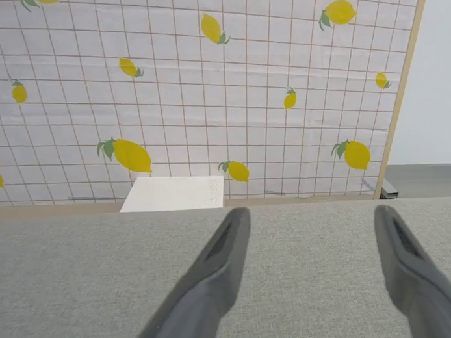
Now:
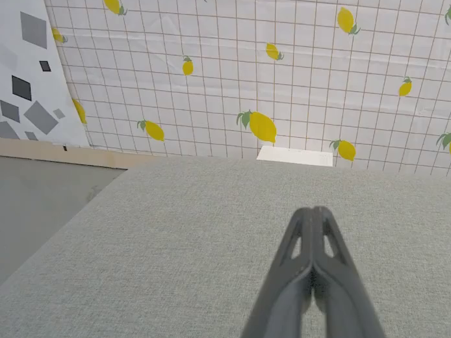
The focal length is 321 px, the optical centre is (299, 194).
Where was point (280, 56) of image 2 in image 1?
[139, 73]
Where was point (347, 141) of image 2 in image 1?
[237, 161]
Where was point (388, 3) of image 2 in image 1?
[256, 8]
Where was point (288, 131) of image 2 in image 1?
[166, 158]
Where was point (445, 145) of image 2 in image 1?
[340, 154]
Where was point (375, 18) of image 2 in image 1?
[245, 25]
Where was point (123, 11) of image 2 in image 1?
out of view
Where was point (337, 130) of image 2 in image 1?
[224, 151]
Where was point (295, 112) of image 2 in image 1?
[170, 135]
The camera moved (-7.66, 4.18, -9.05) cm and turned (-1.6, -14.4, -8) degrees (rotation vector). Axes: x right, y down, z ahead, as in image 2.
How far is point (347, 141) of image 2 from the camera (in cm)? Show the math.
In image 1: (237, 161)
Lens distortion: small
Without the rotation = (237, 161) rotated by (1.6, 14.4, 8) degrees = (324, 150)
Parallax in x = 324 − 347 = -23 px
Pixels from centre = 324 − 299 = 25 px
Depth = (focal length × move right − pixels from centre × move ahead) / parallax = (321 × (-7.66) − 25 × (-9.05)) / (-23) = (-2458.86 − (-226.25)) / (-23) = -2232.61 / (-23) = 97.1 cm
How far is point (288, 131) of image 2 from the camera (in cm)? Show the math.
In image 1: (166, 158)
Lens distortion: small
Without the rotation = (166, 158) rotated by (1.6, 14.4, 8) degrees = (259, 140)
Parallax in x = 259 − 288 = -29 px
Pixels from centre = 259 − 299 = -40 px
Depth = (focal length × move right − pixels from centre × move ahead) / parallax = (321 × (-7.66) − (-40) × (-9.05)) / (-29) = (-2458.86 − 362) / (-29) = -2820.86 / (-29) = 97.3 cm
